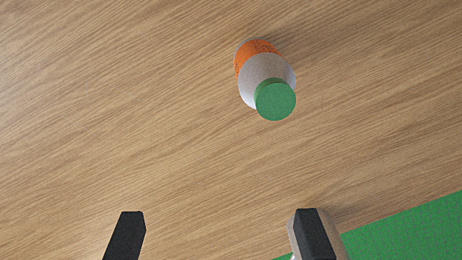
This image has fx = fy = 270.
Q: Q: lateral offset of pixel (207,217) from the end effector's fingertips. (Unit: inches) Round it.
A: 1 in left.
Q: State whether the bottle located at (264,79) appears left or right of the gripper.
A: Right, judging by the image.
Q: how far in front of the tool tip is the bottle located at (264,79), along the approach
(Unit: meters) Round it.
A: About 0.11 m along the axis.
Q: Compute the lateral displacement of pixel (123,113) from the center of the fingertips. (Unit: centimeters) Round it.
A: Roughly 12 cm left.
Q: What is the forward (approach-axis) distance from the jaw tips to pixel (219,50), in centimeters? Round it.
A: Still 23 cm.
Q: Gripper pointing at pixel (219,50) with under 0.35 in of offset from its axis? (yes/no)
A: no
